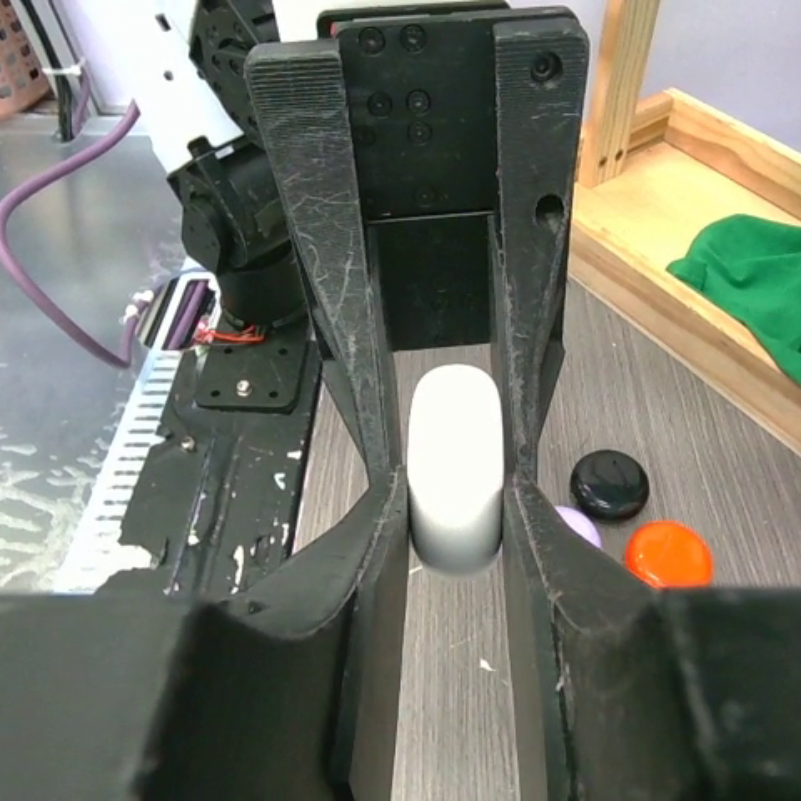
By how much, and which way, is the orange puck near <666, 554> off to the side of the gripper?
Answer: Right: 4.6 inches
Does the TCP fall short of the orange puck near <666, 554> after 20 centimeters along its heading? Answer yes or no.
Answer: No
